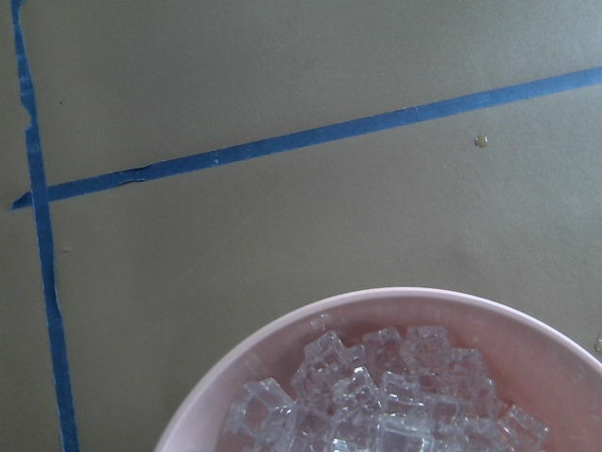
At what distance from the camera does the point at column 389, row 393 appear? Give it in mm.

214 millimetres.

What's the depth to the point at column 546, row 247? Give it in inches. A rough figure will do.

10 inches.

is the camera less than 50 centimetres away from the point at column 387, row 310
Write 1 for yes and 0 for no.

1

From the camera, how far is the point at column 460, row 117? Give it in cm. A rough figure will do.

27 centimetres.

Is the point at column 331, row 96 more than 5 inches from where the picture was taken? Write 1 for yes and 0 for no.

1

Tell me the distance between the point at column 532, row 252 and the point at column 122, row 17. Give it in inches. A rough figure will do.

12 inches.

